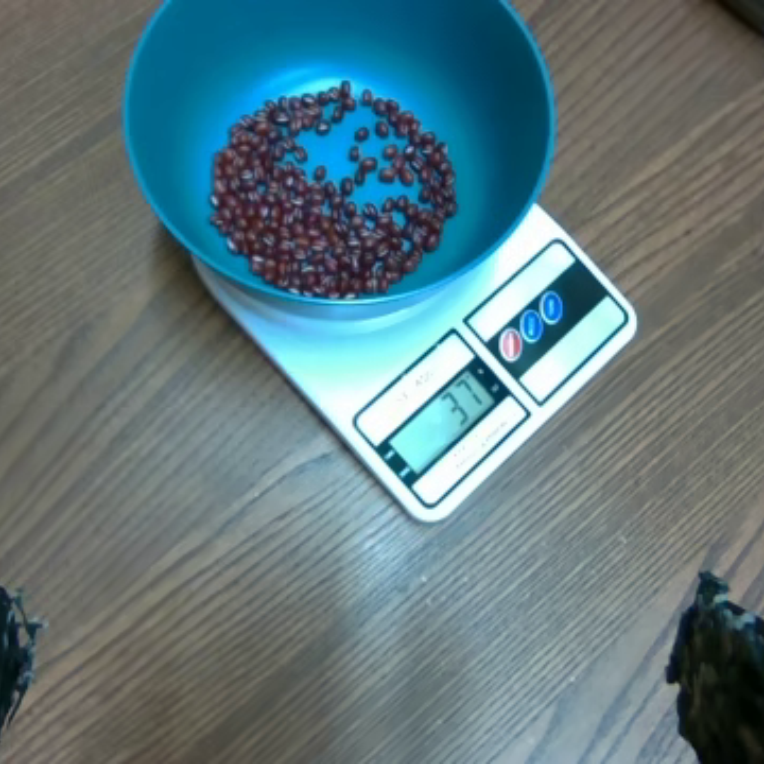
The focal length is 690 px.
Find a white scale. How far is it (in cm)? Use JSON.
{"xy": [436, 380], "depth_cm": 32.4}
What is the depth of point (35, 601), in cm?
31.0
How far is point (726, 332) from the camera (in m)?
0.359
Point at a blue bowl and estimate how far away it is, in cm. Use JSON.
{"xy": [446, 56], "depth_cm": 31.2}
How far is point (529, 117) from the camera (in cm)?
28.1
